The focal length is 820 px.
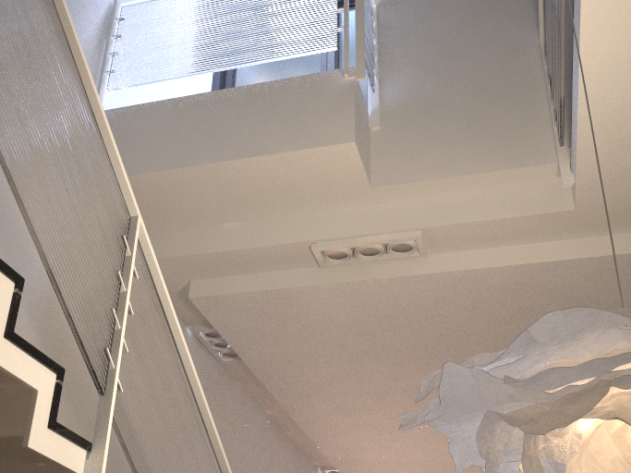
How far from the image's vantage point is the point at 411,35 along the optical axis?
5.16m

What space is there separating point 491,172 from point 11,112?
286cm

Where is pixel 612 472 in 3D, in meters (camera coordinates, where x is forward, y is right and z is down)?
(1.83, 0.65, 0.52)

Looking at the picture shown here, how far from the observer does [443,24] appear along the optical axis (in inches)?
202

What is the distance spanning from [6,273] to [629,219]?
135 inches

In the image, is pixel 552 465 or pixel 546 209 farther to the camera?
pixel 546 209

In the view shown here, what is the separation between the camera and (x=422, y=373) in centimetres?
623

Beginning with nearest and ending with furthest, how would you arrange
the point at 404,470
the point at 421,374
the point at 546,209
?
the point at 546,209 → the point at 421,374 → the point at 404,470

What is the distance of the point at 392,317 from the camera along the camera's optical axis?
538 cm

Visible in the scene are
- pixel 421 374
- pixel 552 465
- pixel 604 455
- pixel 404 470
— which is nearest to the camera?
pixel 604 455

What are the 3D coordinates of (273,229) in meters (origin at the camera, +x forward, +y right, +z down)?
(4.90, -0.25, -0.04)

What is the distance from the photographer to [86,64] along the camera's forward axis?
279 centimetres

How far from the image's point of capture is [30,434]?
232cm

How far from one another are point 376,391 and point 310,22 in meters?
3.12

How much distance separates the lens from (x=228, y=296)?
516 centimetres

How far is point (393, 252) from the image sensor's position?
4.84 metres

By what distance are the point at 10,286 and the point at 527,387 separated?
145 cm

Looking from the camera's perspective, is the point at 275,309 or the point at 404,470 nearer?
the point at 275,309

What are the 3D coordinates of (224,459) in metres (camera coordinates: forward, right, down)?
(3.64, -0.41, 1.00)

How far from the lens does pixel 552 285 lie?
16.3 feet

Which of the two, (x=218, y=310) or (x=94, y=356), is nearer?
(x=94, y=356)

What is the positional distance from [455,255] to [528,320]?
2.85 ft

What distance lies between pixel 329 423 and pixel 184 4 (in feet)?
13.0
